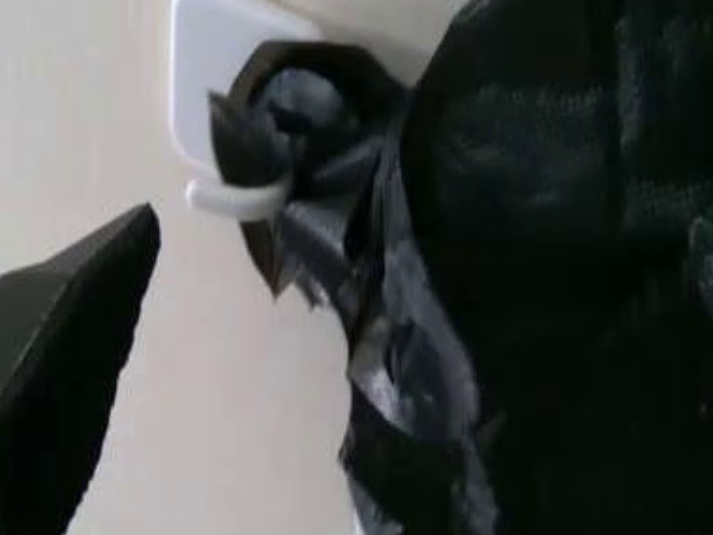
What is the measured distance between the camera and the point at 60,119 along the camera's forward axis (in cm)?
21.9

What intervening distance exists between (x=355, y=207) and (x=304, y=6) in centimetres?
5.2

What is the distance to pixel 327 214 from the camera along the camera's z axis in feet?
0.486

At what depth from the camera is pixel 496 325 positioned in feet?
0.480

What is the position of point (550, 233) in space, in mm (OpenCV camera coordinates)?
(44, -6, 139)

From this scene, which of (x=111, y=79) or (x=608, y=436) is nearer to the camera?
(x=608, y=436)

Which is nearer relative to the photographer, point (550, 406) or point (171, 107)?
point (550, 406)

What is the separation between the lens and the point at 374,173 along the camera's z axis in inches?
5.82

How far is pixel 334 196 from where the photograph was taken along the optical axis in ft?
0.488

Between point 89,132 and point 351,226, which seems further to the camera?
point 89,132

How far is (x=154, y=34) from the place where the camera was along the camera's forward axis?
18.9 centimetres

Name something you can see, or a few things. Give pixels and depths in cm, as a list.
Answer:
- white hook [212,61]: 18.5 cm
- knot [306,111]: 14.7 cm

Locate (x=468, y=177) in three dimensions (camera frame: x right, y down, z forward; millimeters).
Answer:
(26, -16, 142)

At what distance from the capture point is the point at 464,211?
0.471 ft

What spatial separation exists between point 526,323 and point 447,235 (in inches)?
0.96

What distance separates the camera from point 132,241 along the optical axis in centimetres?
10.5

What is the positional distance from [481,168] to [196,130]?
10.4 centimetres
